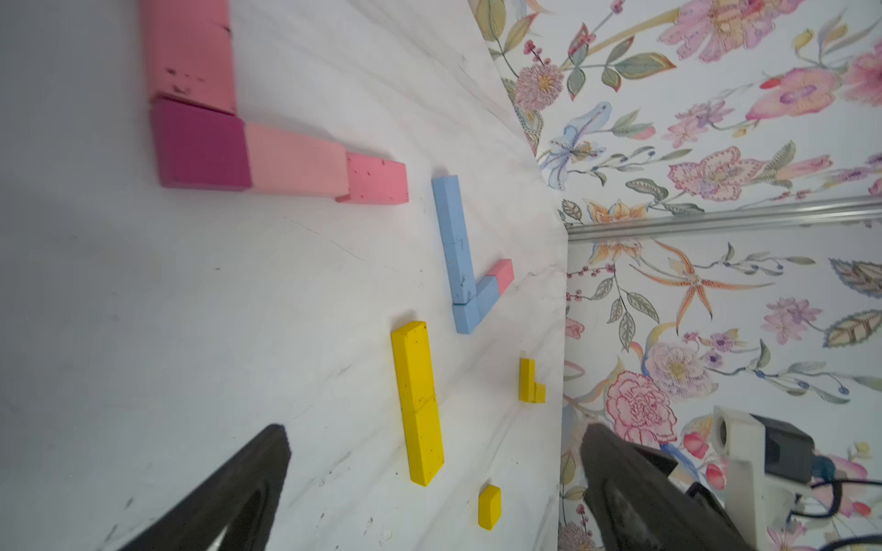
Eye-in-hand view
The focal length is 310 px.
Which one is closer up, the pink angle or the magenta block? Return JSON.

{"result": "magenta block"}

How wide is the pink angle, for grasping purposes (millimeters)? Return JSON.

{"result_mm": 31}

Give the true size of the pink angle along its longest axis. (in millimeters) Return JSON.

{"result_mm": 56}

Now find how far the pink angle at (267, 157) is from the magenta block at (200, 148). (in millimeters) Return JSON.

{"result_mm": 28}

